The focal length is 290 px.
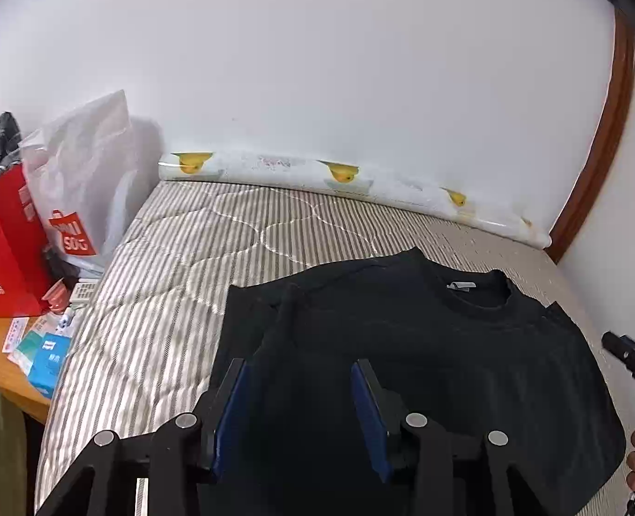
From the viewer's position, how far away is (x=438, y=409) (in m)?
0.197

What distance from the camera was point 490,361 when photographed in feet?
0.815

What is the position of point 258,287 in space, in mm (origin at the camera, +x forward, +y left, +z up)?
(257, 55, -26)

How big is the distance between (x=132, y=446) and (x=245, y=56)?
1.578ft

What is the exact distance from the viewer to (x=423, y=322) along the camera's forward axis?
0.900ft

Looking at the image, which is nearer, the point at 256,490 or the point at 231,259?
the point at 256,490

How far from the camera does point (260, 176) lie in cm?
42.8

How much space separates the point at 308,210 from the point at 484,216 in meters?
0.377

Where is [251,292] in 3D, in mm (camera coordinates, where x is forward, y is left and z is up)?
(246, 59, -30)

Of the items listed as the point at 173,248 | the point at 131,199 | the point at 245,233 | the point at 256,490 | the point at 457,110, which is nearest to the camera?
the point at 256,490

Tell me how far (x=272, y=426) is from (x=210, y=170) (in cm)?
37.6

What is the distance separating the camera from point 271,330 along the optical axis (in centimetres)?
21.6

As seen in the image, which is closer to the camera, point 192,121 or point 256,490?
point 256,490

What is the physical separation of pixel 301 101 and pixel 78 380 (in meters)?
0.470

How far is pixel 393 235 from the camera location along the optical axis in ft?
1.356

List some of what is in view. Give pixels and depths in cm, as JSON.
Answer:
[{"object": "bed", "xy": [157, 296], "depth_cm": 24.5}, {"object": "small white label", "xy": [461, 286], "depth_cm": 33.3}, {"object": "white plastic shopping bag", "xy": [83, 167], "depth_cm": 29.7}, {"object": "black T-shirt", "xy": [421, 366], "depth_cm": 23.0}]

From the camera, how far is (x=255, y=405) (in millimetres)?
173

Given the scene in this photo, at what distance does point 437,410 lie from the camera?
196 mm
